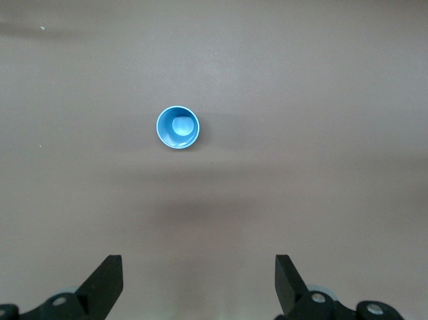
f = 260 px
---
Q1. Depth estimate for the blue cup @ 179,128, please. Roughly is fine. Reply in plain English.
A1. About 58 cm from the camera.

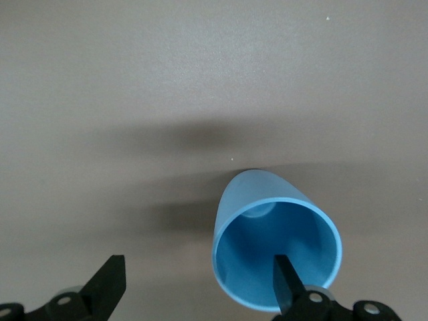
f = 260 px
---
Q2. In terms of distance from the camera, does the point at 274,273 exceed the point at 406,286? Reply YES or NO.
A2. NO.

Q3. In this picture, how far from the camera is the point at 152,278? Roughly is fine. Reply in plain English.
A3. 29 cm.

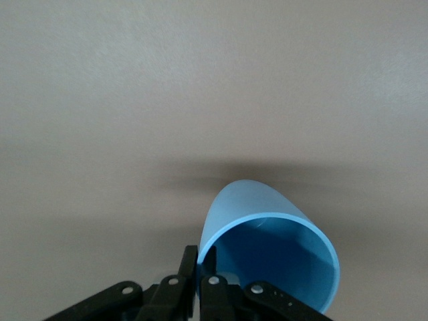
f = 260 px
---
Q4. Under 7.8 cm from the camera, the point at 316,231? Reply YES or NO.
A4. NO.

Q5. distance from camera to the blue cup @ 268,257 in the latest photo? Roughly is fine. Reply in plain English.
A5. Roughly 21 cm.

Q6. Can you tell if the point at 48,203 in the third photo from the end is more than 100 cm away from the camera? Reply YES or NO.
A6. NO.

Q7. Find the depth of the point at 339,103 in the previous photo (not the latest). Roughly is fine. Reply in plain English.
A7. Looks like 24 cm.

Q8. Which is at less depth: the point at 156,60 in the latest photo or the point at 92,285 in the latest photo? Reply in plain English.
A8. Going with the point at 156,60 in the latest photo.

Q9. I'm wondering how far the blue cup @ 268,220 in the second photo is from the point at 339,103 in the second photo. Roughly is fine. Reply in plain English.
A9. 13 cm or so.

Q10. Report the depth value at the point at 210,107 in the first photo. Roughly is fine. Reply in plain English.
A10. Its depth is about 57 cm.

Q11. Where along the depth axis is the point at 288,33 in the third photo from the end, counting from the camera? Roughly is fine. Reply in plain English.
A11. That's 55 cm.

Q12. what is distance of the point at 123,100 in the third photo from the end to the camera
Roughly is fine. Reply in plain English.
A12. 56 cm.

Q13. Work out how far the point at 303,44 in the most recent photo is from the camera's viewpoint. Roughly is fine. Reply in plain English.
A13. 23 cm.

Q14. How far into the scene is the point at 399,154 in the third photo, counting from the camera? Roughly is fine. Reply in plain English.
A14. Looks like 26 cm.

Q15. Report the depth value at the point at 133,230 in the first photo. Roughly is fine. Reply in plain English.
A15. It's about 63 cm away.

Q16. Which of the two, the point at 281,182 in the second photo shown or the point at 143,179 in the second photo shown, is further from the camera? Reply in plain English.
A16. That's the point at 143,179 in the second photo shown.

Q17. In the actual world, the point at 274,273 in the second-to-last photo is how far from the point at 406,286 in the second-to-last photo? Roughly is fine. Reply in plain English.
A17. It's about 25 cm.

